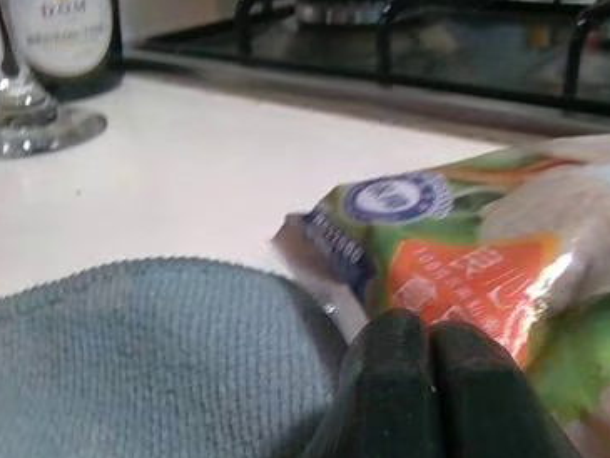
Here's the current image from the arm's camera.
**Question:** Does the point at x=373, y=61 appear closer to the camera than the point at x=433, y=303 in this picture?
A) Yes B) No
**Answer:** B

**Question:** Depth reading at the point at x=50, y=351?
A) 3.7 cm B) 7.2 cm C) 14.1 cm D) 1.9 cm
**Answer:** C

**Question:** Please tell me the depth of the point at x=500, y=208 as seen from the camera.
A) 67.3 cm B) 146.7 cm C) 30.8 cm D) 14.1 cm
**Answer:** D

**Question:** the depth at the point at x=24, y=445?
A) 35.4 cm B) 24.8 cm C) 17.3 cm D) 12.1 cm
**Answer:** D

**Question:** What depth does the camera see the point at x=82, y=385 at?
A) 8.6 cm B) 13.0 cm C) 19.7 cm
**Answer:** B

